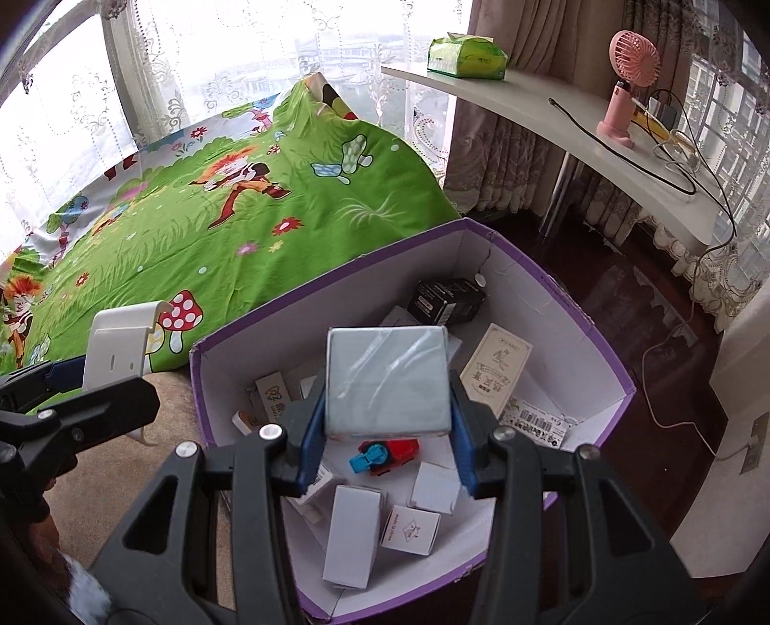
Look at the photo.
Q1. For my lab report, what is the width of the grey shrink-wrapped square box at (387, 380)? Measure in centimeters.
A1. 4.3 cm

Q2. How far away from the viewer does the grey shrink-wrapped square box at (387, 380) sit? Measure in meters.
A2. 0.098 m

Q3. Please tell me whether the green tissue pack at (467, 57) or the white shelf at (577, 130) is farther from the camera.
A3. the green tissue pack

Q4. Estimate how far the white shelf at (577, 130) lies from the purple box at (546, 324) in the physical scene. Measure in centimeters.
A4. 27.3 cm

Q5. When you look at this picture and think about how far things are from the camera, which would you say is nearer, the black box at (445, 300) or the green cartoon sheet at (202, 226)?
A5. the black box

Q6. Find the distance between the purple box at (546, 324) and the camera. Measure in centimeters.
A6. 26.2 cm

